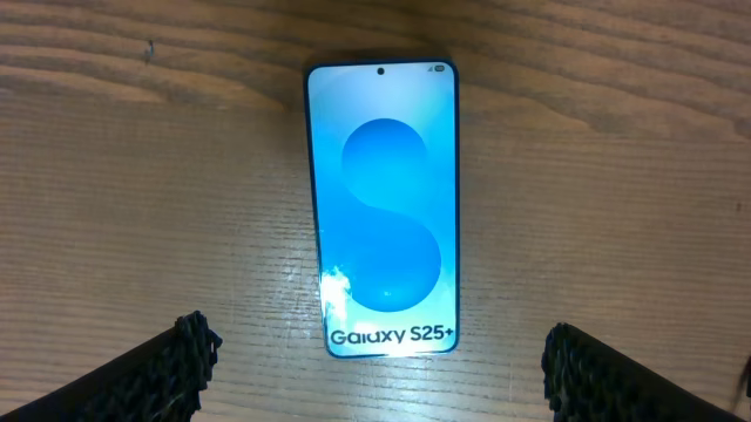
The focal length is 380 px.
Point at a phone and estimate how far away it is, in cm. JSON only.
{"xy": [381, 104], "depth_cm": 18.6}
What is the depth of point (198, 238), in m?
0.205
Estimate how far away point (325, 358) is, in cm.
22.2
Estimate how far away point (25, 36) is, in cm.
18.2
